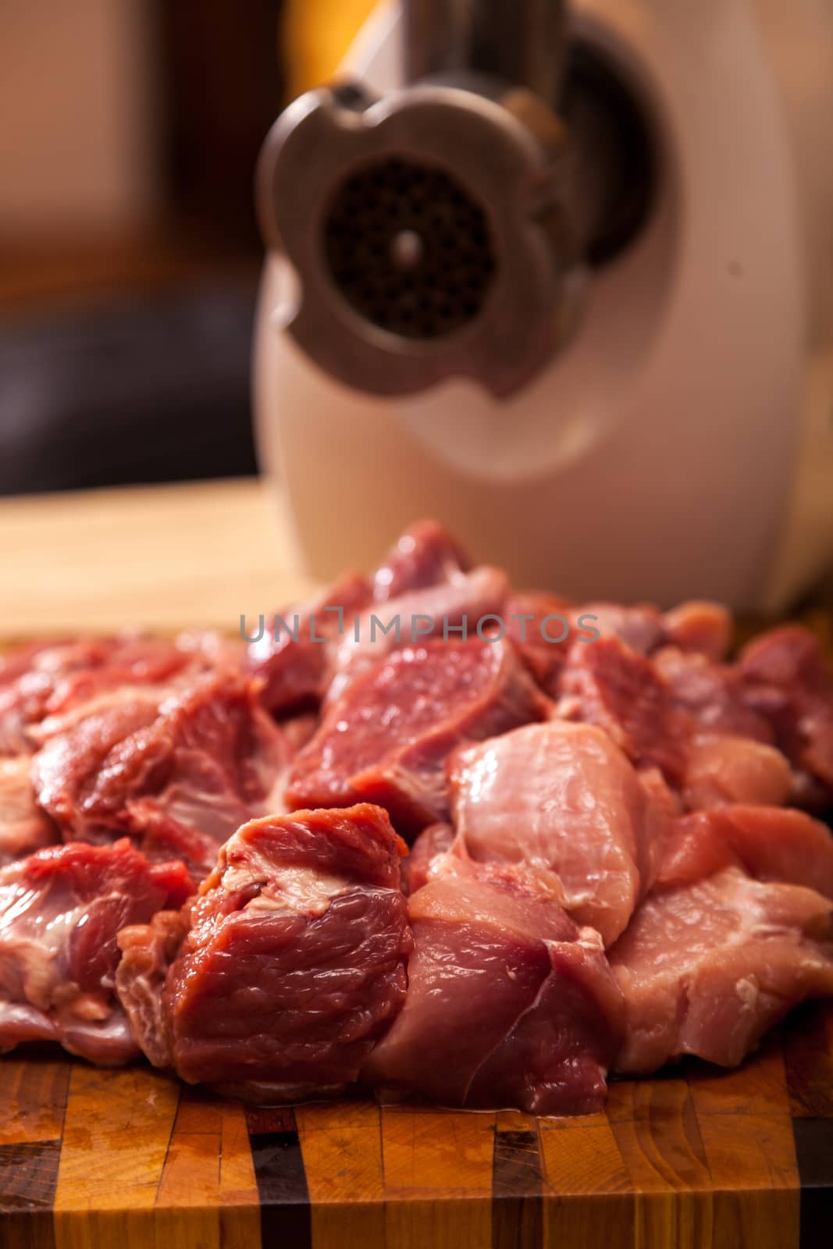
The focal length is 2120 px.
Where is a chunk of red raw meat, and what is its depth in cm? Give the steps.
Location: (280, 959)
Edge pixels: (180, 1074), (393, 830)
Apparent span = √((393 − 180)² + (1074 − 830)²) = 324 px
Real span ≈ 6.1 cm
Distance from the camera = focal length × real span / apparent span = 2120 × 6.1 / 324 = 39.9 cm
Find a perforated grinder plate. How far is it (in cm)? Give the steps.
Location: (408, 249)
Edge pixels: (356, 172), (461, 325)
Apparent span = √((461 − 356)² + (325 − 172)²) = 186 px
Real span ≈ 4.6 cm
Distance from the camera = focal length × real span / apparent span = 2120 × 4.6 / 186 = 52.4 cm
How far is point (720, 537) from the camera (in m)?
0.590
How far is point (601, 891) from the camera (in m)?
0.411
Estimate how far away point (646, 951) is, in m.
0.415
